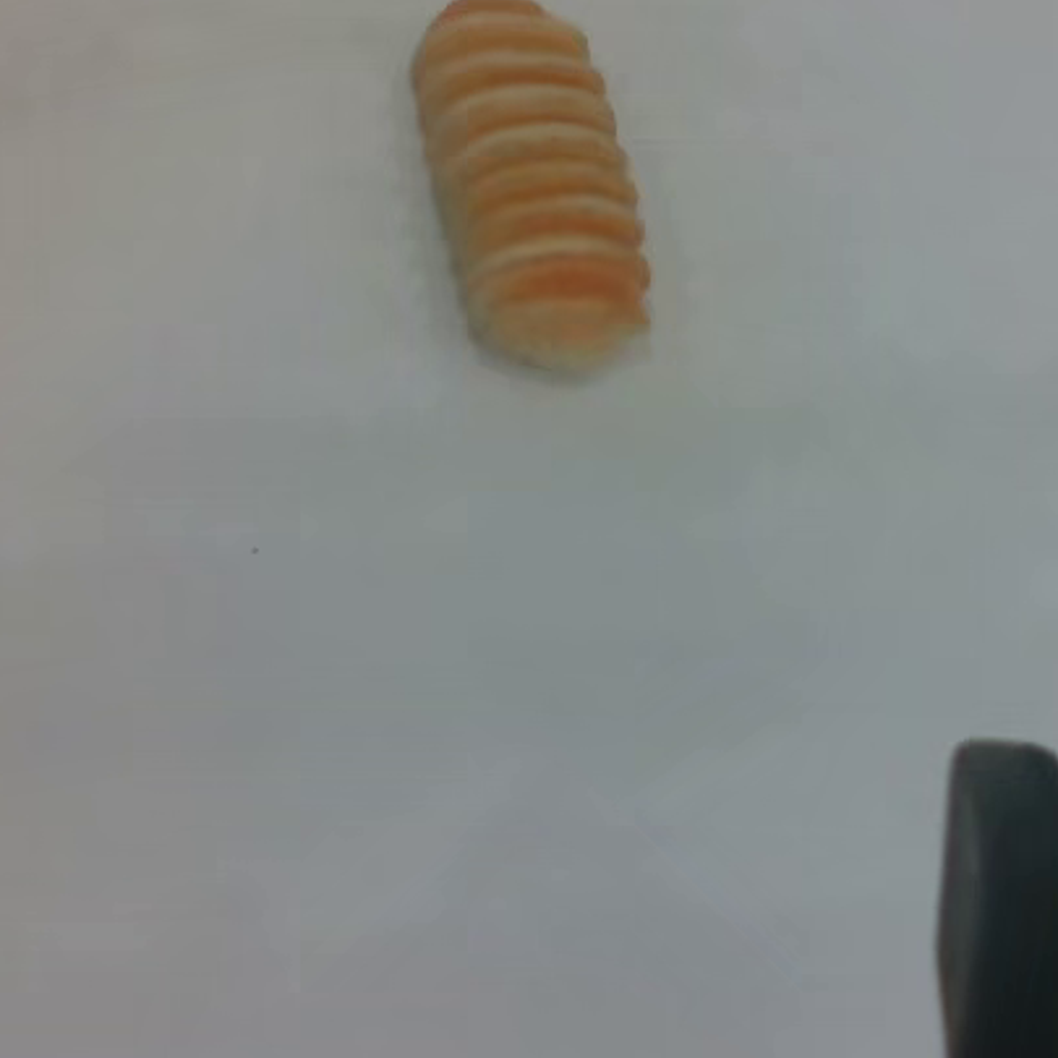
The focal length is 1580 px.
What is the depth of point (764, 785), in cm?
44.2
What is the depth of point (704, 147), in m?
0.561
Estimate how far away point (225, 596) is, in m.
0.465
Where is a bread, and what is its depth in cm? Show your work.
Location: (534, 186)
Edge pixels: (439, 205), (626, 158)
Size in the image = √((626 - 439)² + (205 - 158)²) = 193 px
Real size ≈ 6.3 cm
Depth = focal length × real size / size in the image = 1580 × 6.3 / 193 = 51.6 cm
